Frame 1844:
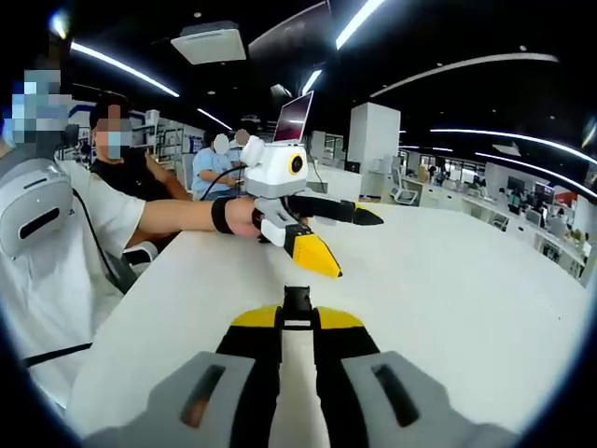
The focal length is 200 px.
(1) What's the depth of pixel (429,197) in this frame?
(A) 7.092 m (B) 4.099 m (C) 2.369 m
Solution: C
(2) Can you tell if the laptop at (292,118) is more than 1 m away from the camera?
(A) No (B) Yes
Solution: A
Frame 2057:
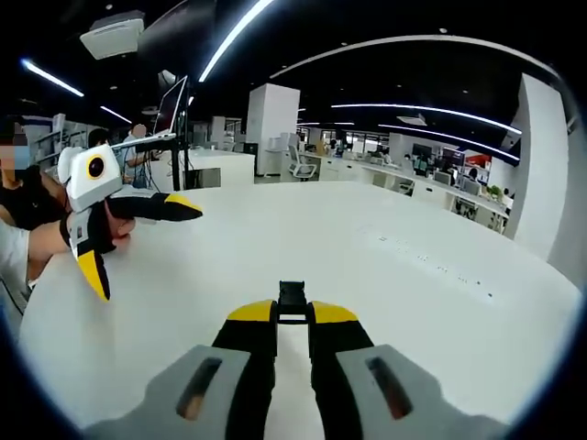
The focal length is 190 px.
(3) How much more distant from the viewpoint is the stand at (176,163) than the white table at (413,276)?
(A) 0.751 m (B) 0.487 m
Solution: B
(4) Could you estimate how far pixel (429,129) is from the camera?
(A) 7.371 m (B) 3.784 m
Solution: B
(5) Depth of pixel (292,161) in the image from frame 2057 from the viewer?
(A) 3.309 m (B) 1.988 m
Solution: A
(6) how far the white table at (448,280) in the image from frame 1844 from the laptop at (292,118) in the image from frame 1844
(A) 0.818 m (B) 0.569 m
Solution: A
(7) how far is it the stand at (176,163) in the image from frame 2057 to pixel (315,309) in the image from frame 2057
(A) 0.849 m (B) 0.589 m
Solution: A
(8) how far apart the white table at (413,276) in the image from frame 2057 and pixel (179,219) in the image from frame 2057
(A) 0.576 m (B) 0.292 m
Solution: B
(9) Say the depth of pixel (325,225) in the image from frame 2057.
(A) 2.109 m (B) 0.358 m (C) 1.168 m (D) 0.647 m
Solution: B
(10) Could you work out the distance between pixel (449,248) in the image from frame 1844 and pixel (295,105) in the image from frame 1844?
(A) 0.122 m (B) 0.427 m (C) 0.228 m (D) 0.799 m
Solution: D
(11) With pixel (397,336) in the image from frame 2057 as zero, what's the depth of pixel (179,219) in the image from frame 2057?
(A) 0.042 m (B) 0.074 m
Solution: A
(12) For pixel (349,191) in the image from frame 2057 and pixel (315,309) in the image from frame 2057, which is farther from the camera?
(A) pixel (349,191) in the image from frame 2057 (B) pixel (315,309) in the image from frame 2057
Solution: A
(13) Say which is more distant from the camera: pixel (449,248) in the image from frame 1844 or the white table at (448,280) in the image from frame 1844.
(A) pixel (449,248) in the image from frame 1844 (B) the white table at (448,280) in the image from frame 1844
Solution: A
